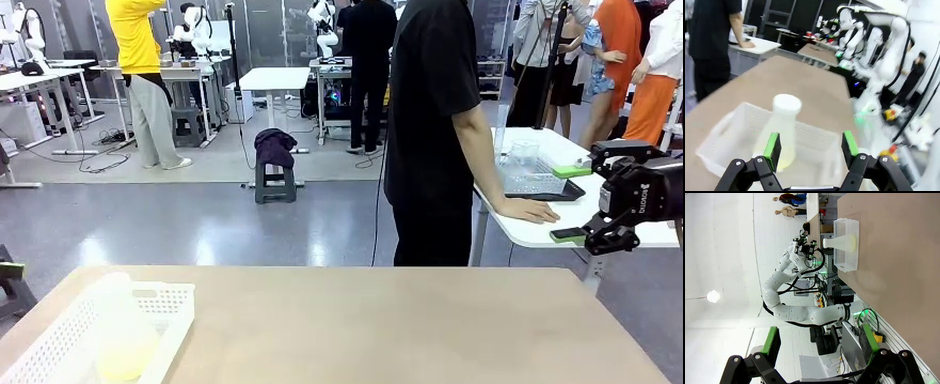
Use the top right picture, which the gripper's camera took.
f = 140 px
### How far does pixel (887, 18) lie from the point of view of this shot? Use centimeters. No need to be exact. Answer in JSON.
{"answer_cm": 75}

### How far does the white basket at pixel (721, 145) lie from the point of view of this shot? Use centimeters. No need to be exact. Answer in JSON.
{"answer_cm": 28}

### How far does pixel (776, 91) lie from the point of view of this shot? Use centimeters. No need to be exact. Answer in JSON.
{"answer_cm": 63}

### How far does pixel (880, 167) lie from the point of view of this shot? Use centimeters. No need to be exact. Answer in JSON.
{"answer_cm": 9}

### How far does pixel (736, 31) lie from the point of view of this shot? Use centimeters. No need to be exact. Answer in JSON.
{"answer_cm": 91}

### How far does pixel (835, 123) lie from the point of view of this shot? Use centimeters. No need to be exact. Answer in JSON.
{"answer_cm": 57}

